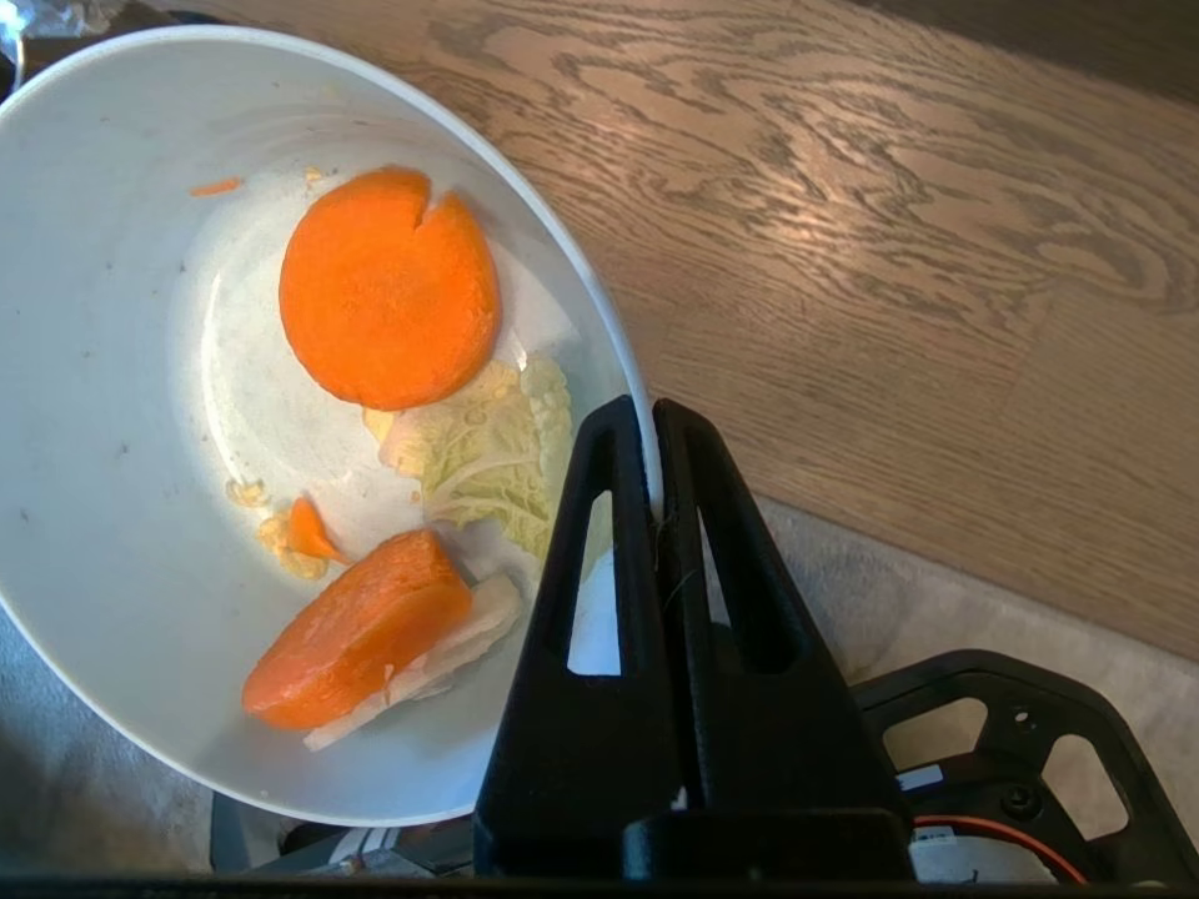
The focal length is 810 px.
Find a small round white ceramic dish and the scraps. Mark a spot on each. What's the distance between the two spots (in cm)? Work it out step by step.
Small round white ceramic dish: at (105, 412), depth ≈ 15.0 cm
Scraps: at (390, 291), depth ≈ 14.2 cm
Gap across the image ≈ 6.0 cm
Depth gap = 15.0 − 14.2 = 0.8 cm
Total distance = √(gap across the image² + depth gap²) = √(6.0² + 0.8²) = 6.1 cm
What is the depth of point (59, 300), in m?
0.14
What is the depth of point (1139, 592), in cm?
72.4
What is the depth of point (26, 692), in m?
0.96
